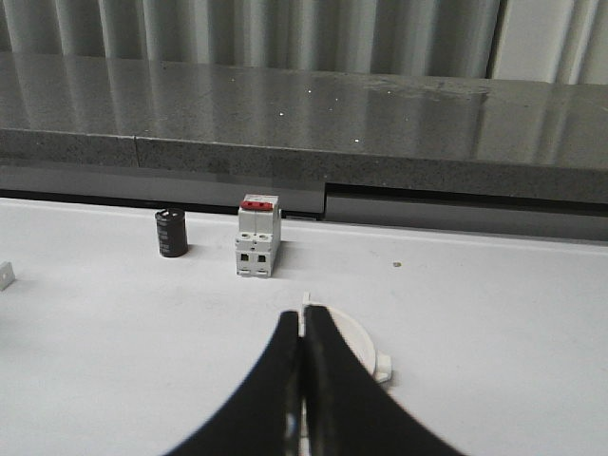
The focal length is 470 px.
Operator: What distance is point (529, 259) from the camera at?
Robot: 53.1 centimeters.
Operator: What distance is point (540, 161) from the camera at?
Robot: 54.9 centimeters.
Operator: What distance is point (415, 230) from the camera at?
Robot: 58.8 centimeters.
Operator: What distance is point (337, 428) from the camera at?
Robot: 6.7 centimeters.
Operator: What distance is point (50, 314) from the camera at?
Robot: 41.7 centimeters.
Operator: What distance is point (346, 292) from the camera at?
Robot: 46.4 centimeters.
